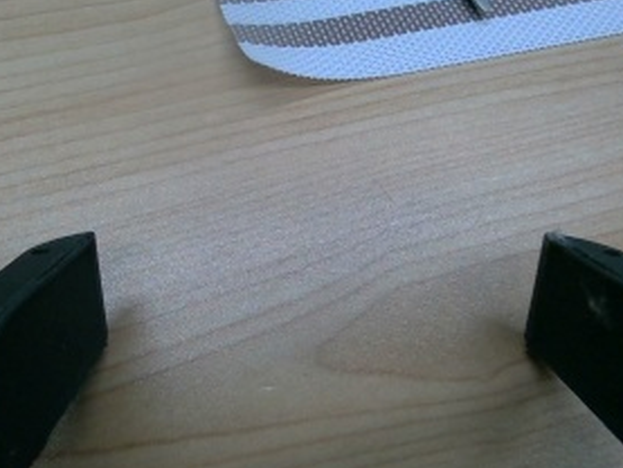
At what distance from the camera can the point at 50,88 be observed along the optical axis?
125 millimetres

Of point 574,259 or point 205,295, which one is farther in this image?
point 205,295

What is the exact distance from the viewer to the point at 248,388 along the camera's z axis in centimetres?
9.5

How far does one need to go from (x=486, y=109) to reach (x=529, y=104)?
0.012 meters

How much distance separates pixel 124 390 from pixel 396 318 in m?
0.057

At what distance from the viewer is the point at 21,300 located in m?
0.063

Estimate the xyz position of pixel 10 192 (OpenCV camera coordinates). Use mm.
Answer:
(-72, -10, 110)

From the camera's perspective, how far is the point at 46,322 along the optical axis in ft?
0.223

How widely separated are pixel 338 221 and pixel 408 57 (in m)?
0.056

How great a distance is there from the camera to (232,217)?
0.366 feet

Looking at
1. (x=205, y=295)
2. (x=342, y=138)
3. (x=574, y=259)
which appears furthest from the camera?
(x=342, y=138)

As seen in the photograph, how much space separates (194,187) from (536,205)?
8.1 centimetres

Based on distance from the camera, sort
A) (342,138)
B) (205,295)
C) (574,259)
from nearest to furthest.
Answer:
(574,259) < (205,295) < (342,138)

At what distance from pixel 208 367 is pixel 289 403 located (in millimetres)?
17

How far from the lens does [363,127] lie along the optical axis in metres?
0.126

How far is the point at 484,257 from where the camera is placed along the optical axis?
11.2 centimetres

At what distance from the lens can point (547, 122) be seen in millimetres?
131

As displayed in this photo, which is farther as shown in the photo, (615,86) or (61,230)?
(615,86)

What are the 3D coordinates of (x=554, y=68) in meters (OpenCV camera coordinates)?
(0.066, -0.046, 0.140)

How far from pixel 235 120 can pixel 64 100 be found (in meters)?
0.046

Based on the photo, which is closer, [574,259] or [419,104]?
[574,259]

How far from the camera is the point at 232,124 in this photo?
12.3 centimetres

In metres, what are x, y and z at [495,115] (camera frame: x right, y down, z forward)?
(0.047, -0.031, 0.131)
